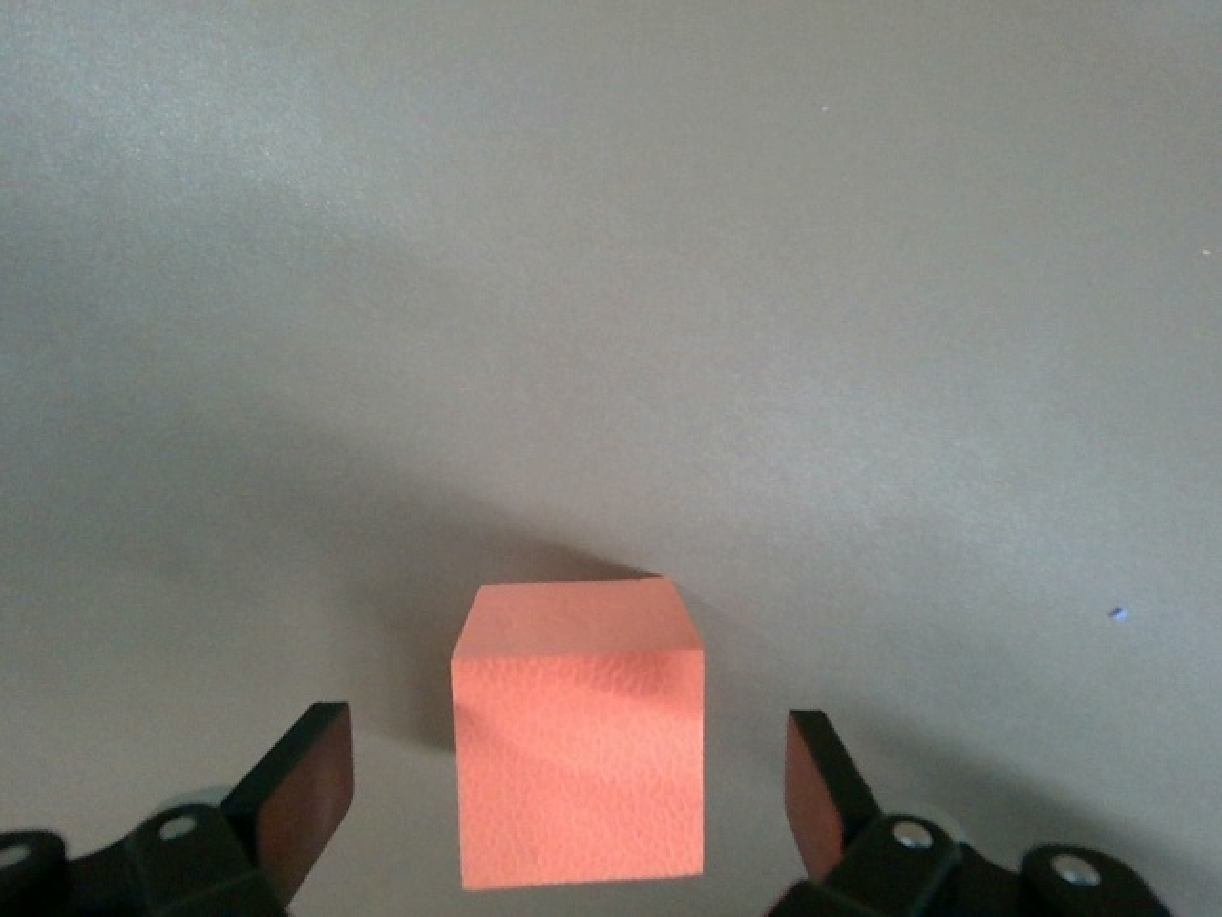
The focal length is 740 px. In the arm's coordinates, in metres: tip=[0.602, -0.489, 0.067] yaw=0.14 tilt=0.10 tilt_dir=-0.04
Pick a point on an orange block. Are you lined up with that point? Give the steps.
Orange block: at (575, 677)
Spot straight below the gripper: (568, 723)
Offset right in the image ~ 0.002 m
Offset up in the image ~ 0.012 m
Image right, in the arm's axes = (cos(yaw), sin(yaw)) = (cos(0.14), sin(0.14)) = (0.990, 0.140)
Image up, in the arm's axes = (-sin(yaw), cos(yaw)) = (-0.140, 0.990)
Move = offset right * image right + offset up * image up = 0.002 * (0.990, 0.140) + 0.012 * (-0.140, 0.990) = (0.000, 0.012) m
New position = tip + move = (0.602, -0.489) + (0.000, 0.012) = (0.602, -0.477) m
Length of the move = sqrt(0.000**2 + 0.012**2) = 0.012 m
Lined up (within 0.02 m)? 0.012 < 0.02, so yes
